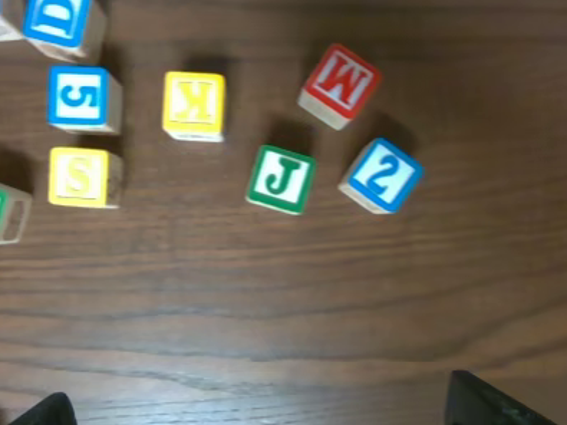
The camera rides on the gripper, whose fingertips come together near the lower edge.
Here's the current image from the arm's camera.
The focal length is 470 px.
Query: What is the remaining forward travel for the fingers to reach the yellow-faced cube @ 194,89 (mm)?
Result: 181
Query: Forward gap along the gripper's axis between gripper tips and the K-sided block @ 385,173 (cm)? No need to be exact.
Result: 17
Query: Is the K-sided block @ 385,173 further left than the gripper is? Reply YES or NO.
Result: NO
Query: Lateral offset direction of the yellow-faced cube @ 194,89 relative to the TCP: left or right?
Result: left
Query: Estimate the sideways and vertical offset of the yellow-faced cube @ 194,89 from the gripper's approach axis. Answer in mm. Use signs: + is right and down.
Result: [-27, -47]
